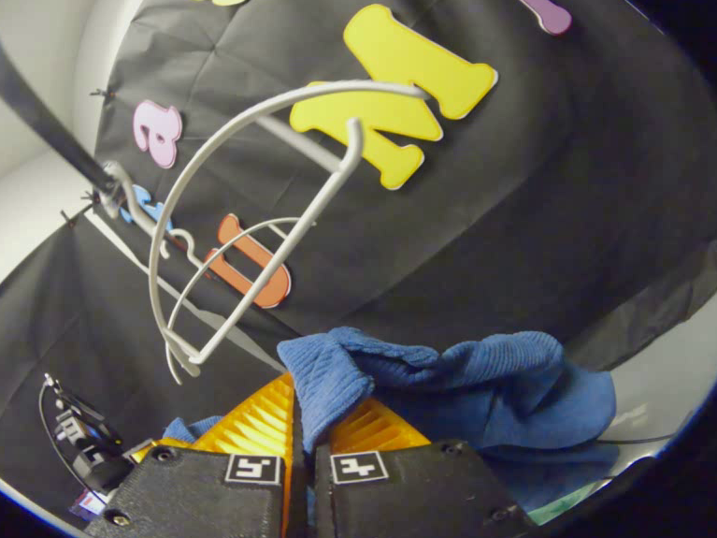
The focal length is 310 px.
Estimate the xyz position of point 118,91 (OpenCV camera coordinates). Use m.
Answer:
(-0.705, -0.619, 0.534)

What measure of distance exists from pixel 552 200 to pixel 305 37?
1.917 feet

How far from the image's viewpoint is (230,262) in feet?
2.366

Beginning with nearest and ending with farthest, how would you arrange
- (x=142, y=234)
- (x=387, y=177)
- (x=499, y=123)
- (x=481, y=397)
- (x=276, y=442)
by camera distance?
1. (x=276, y=442)
2. (x=481, y=397)
3. (x=499, y=123)
4. (x=387, y=177)
5. (x=142, y=234)

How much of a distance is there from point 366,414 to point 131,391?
1.289 meters

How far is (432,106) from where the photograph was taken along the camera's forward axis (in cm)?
43.8

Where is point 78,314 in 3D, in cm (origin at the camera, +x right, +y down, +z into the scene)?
(-111.1, 24.3, 80.6)

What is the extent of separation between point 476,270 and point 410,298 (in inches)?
6.25

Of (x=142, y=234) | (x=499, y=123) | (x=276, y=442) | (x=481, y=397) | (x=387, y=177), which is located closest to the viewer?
(x=276, y=442)

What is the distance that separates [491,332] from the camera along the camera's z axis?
2.163 feet

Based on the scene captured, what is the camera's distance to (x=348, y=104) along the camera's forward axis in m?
0.467

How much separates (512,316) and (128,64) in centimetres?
130.2

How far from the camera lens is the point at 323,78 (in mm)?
450

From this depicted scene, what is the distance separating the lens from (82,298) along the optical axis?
2.704 feet

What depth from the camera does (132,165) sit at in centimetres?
66.2

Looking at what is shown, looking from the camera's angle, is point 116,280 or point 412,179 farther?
point 116,280

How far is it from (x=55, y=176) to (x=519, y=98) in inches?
76.85

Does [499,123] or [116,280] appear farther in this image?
[116,280]

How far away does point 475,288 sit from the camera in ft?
1.991

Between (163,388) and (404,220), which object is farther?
(163,388)

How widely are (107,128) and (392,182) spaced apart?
36.29 inches

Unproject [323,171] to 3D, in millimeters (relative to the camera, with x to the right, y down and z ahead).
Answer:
(-63, -214, 554)

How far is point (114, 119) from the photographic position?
1.930 ft
